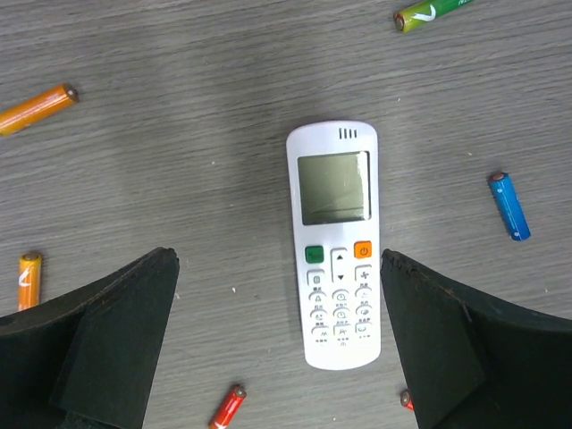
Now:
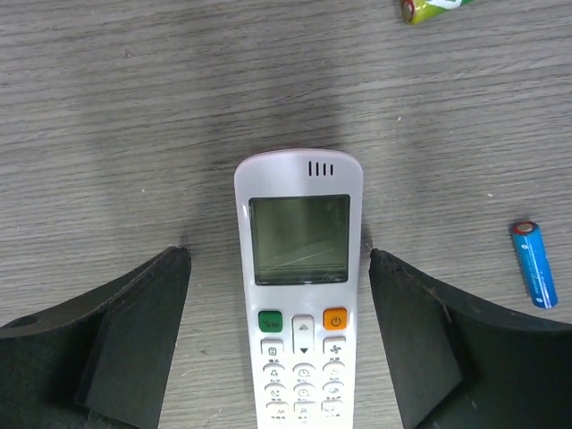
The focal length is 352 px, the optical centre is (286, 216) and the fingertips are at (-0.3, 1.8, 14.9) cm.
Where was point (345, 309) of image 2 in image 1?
[370, 241]
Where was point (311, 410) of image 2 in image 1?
[347, 332]
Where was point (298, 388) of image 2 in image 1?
[336, 311]
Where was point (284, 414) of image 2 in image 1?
[326, 336]
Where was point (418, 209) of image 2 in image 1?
[418, 167]
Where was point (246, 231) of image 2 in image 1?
[295, 183]
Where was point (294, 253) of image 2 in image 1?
[330, 198]
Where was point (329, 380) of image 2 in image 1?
[360, 303]
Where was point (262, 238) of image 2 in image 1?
[307, 188]
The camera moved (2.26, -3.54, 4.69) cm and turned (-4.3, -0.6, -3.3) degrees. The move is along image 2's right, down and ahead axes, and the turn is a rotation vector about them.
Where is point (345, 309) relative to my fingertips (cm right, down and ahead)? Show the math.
In image 1: (370, 241)
Lens distortion: small
With the camera's turn undone = (370, 241) rotated by (4.3, 0.6, 3.3) degrees = (373, 219)
Parallax in y = 219 - 309 = -90 px
Pixels from centre = 219 - 216 = 3 px
Depth = (focal length * move down - pixels from centre * move ahead) / parallax = (352 * (-3.54) - 3 * 4.69) / (-90) = (-1246.08 - 14.07) / (-90) = -1260.15 / (-90) = 14.0 cm
Right of the camera = (x - centre x) * depth / focal length = (345 - 286) * 14.0 / 352 = 2.3 cm
Down from the camera = (y - centre y) * depth / focal length = (309 - 216) * 14.0 / 352 = 3.7 cm
Offset = (right, down, depth) - fingertips = (2.3, 3.7, 14.0) - (-0.3, 1.8, 14.9) = (2.6, 1.9, -0.9) cm
Between the fingers? maybe
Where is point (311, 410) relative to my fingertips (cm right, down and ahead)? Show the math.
In image 1: (347, 332)
Lens distortion: small
With the camera's turn undone = (347, 332) rotated by (4.3, 0.6, 3.3) degrees = (344, 307)
Parallax in y = 307 - 410 = -103 px
Pixels from centre = 307 - 216 = 91 px
Depth = (focal length * move down - pixels from centre * move ahead) / parallax = (352 * (-3.54) - 91 * 4.69) / (-103) = (-1246.08 - 426.79) / (-103) = -1672.87 / (-103) = 16.2 cm
Right of the camera = (x - centre x) * depth / focal length = (311 - 286) * 16.2 / 352 = 1.2 cm
Down from the camera = (y - centre y) * depth / focal length = (410 - 216) * 16.2 / 352 = 8.9 cm
Offset = (right, down, depth) - fingertips = (1.2, 8.9, 16.2) - (-0.3, 1.8, 14.9) = (1.5, 7.1, 1.3) cm
Between the fingers? no
